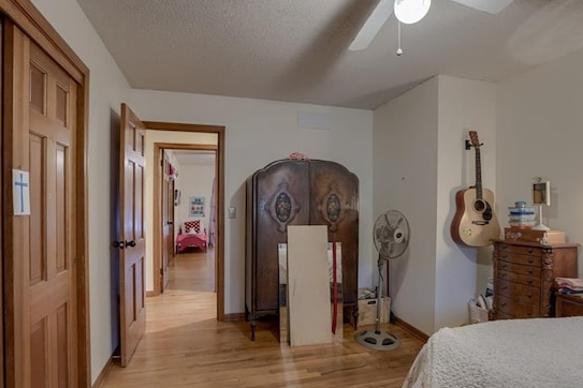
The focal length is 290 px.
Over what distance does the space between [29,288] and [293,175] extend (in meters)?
2.06

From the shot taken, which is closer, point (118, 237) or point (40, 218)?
point (40, 218)

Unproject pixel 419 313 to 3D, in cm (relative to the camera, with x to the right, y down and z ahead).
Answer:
(123, 115, 277)

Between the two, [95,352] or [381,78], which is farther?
[381,78]

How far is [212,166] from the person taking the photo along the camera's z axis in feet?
27.6

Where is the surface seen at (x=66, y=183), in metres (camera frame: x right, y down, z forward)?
(-1.25, -0.05, 1.63)

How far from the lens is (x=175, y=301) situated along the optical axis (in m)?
3.69

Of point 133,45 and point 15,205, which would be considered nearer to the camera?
point 15,205

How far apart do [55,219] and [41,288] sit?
355mm

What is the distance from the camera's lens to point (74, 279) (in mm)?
1706

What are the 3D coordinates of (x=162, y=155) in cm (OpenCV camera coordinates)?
(-186, -54, 427)

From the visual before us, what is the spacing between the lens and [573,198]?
2201 mm

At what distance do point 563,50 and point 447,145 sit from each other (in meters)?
0.97

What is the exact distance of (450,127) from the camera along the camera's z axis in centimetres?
266

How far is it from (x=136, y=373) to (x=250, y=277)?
1174 mm

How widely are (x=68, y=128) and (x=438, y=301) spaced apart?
305 centimetres

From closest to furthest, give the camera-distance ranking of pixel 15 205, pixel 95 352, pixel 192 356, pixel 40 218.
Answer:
pixel 15 205, pixel 40 218, pixel 95 352, pixel 192 356

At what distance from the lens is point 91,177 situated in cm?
193

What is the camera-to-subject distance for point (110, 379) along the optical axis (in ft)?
6.66

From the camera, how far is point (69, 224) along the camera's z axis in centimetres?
166

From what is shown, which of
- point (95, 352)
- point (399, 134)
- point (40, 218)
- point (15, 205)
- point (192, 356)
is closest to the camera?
point (15, 205)

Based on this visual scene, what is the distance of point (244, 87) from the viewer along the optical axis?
2953 mm

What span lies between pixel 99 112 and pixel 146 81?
91cm
